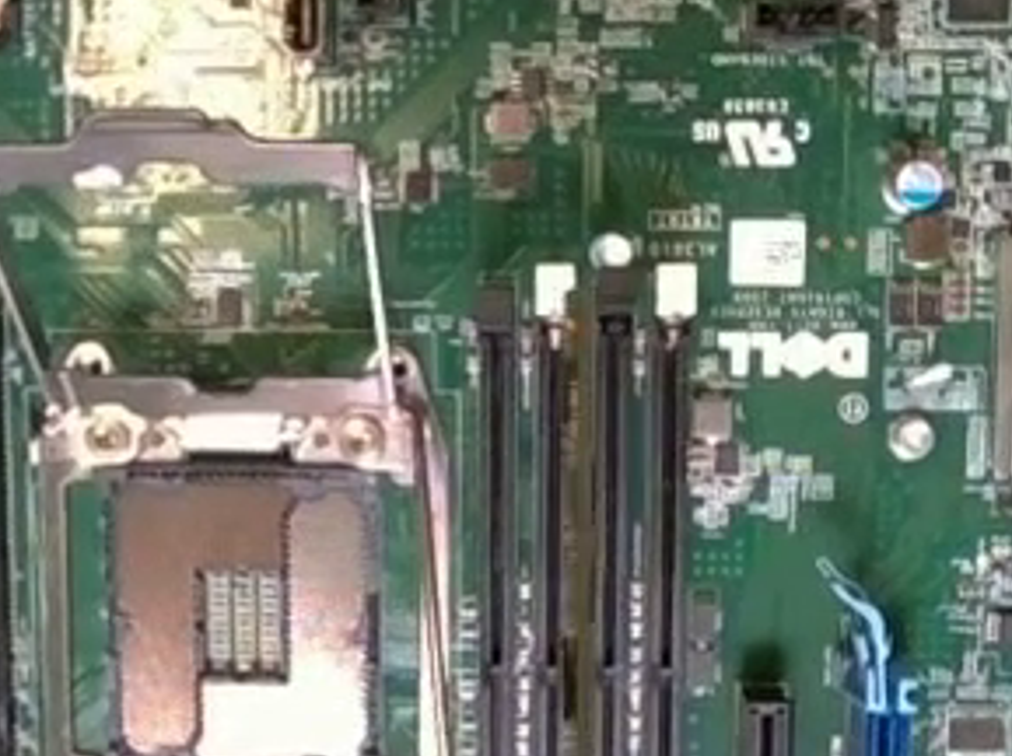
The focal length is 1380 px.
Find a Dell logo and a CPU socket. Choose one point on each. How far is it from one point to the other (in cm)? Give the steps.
Dell logo: pixel (814, 351), depth ~ 24.8 cm
CPU socket: pixel (215, 607), depth ~ 25.7 cm
Offset in the image plane ~ 11.9 cm
Depth offset = 25.7 - 24.8 = 0.9 cm
Total distance = sqrt(offset in the image plane**2 + depth offset**2) = sqrt(11.9**2 + 0.9**2) = 11.9 cm
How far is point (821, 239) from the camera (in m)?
0.246
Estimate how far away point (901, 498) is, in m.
0.250
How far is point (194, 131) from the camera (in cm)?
19.5
